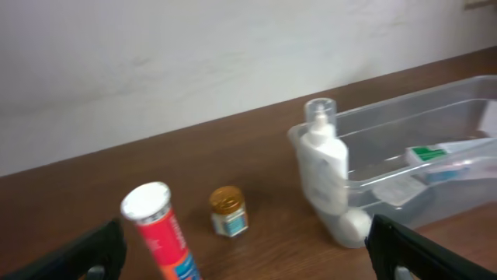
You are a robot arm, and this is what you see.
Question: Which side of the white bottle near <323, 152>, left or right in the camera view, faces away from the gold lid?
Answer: Right.

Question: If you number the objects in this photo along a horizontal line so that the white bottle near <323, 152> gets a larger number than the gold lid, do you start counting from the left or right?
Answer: Left.

